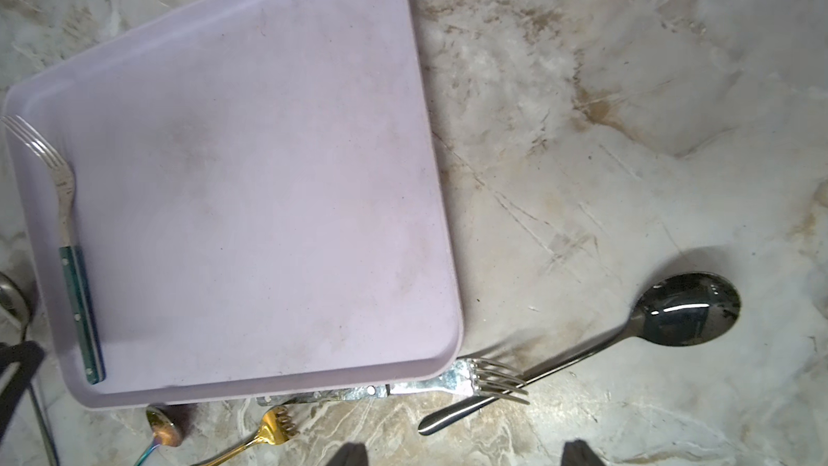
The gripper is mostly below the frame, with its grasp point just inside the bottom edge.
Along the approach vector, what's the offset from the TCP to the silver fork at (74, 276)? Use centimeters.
Around 20.0 cm.
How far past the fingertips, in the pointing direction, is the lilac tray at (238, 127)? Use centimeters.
Around 21.0 cm.
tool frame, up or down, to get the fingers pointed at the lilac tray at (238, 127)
Up.
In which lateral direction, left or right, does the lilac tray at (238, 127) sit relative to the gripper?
Left.
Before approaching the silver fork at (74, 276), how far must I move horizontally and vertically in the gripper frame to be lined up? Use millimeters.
Left by 342 mm, then down by 60 mm.
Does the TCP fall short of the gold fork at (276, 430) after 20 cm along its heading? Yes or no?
No.
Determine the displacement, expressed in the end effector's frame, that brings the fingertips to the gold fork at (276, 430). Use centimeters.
Left by 15.1 cm, then down by 14.8 cm, then forward by 12.8 cm.
